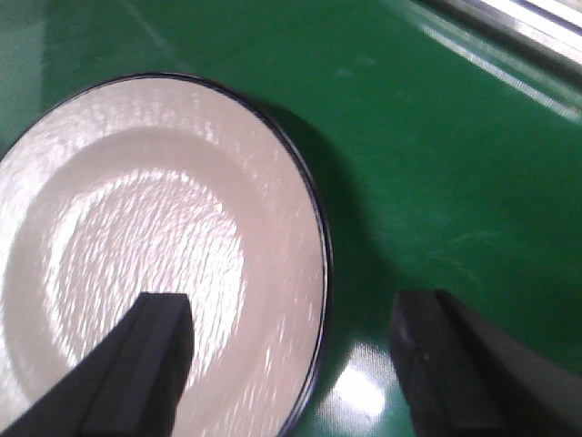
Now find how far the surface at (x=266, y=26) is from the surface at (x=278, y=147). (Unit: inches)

4.5 in

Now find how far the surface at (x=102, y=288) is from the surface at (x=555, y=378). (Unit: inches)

10.1 in

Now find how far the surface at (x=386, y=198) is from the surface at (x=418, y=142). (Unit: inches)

1.4 in

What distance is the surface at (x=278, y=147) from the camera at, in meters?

0.224 m

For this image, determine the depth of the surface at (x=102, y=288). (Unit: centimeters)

27.3 cm

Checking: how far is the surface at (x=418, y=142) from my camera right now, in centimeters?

25.0 cm

